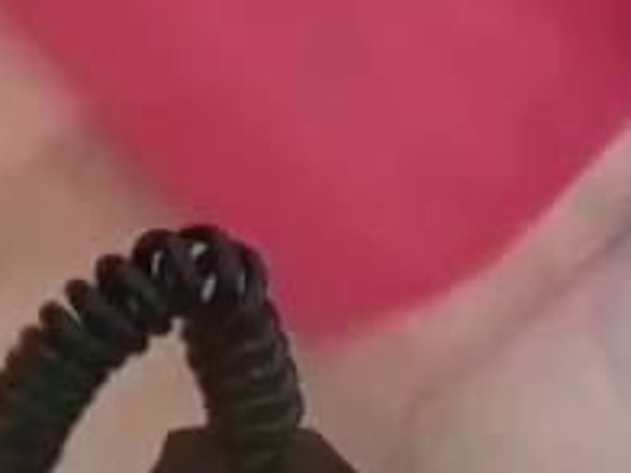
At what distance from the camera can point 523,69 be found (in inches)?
15.28

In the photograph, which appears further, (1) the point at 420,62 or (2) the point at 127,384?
(1) the point at 420,62

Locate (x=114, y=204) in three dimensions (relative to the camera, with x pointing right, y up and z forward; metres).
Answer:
(-0.058, 0.009, 0.294)

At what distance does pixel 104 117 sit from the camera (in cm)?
30.3

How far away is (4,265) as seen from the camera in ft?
0.894

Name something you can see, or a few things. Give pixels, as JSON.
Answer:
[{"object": "black spring keychain", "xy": [78, 374]}]

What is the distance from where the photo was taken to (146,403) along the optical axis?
0.907 ft

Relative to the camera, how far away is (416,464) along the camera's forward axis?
298 millimetres

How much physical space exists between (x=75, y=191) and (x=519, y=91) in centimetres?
16.8

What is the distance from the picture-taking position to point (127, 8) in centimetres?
32.8

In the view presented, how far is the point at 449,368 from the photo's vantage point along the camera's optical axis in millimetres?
318

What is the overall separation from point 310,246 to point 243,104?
0.066 m

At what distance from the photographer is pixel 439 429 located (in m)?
0.307

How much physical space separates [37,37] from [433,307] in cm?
14.5

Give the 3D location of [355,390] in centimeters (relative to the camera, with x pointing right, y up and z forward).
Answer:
(1.0, -4.4, 30.1)

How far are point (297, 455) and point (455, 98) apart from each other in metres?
0.282

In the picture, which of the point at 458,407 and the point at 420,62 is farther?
the point at 420,62

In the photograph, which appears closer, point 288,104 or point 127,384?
point 127,384
